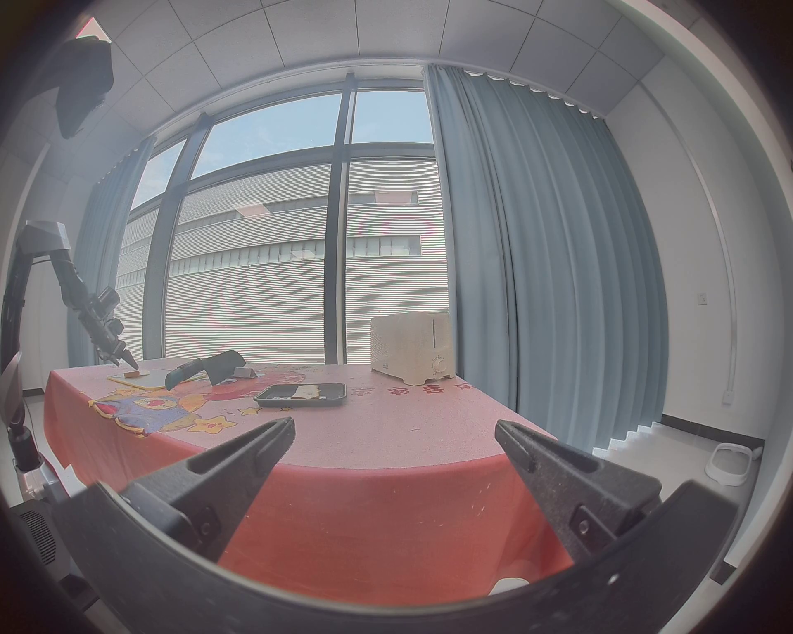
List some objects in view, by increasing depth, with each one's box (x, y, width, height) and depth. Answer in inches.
1. black plastic object: [254, 383, 93, 24], 14.3 in
2. white toaster: [370, 311, 86, 75], 18.2 in

